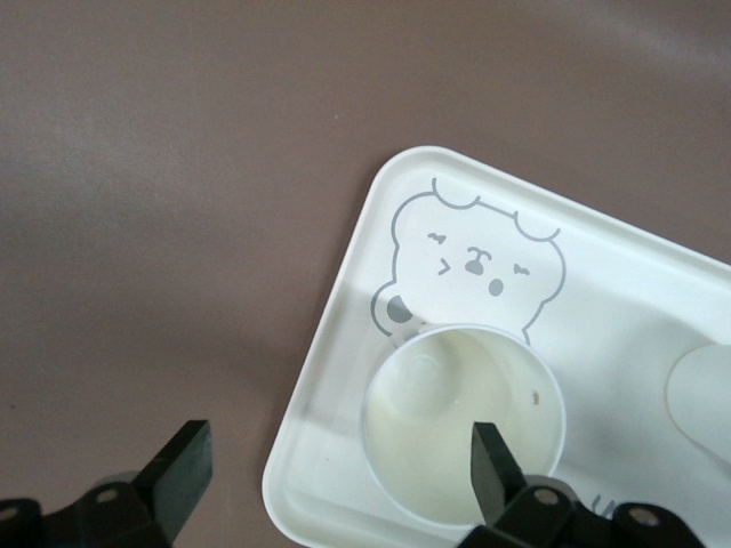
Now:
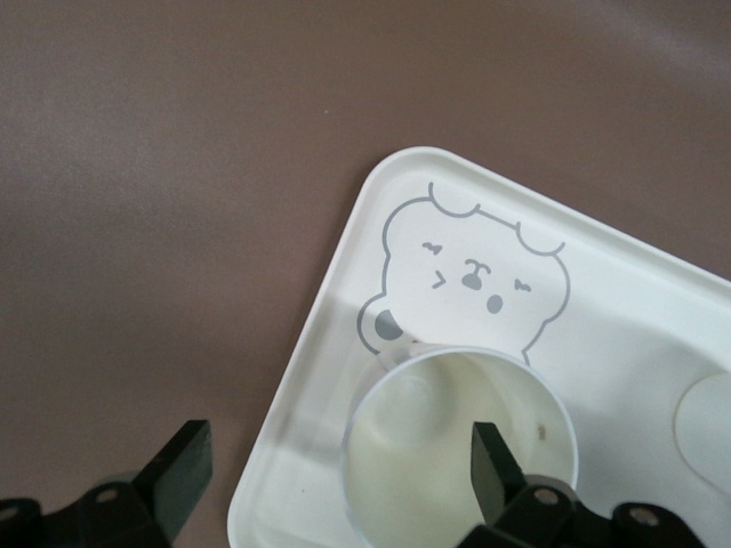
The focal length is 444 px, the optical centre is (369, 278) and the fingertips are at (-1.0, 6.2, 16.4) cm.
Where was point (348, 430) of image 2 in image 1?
[365, 404]
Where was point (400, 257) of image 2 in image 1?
[408, 247]
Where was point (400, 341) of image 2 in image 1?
[410, 324]
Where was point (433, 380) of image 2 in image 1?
[441, 357]
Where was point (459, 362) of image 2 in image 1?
[464, 340]
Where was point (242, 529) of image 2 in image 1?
[276, 494]
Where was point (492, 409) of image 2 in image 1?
[493, 381]
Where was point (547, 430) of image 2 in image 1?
[541, 397]
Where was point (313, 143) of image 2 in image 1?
[325, 146]
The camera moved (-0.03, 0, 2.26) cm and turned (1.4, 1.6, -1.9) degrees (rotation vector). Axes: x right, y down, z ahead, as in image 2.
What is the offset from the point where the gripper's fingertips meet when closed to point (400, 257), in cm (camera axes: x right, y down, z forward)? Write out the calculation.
In image 1: (408, 247)
Lens distortion: small
Corrected for the turn = (408, 247) rotated by (-1.4, -1.6, 1.9) degrees = (396, 259)
Parallax in x = 396 - 400 = -4 px, too small to triangulate
Depth by eye ~ 21.8 cm
Right of the camera = (x - centre x) * depth / focal length = (400 - 369) * 21.8 / 444 = 1.5 cm
Down from the camera = (y - centre y) * depth / focal length = (257 - 278) * 21.8 / 444 = -1.0 cm
Offset = (right, down, depth) - fingertips = (1.5, -1.0, 21.8) - (-1.0, 6.2, 16.4) = (2.5, -7.2, 5.4) cm
Between the fingers? no
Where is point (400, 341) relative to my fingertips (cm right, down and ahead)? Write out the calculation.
In image 1: (410, 324)
Lens distortion: small
Corrected for the turn = (410, 324) rotated by (-1.4, -1.6, 1.9) degrees = (396, 336)
Parallax in y = 336 - 341 = -5 px, too small to triangulate
Depth by eye ~ 21.8 cm
Right of the camera = (x - centre x) * depth / focal length = (400 - 369) * 21.8 / 444 = 1.5 cm
Down from the camera = (y - centre y) * depth / focal length = (341 - 278) * 21.8 / 444 = 3.1 cm
Offset = (right, down, depth) - fingertips = (1.5, 3.1, 21.8) - (-1.0, 6.2, 16.4) = (2.5, -3.1, 5.4) cm
Between the fingers? no
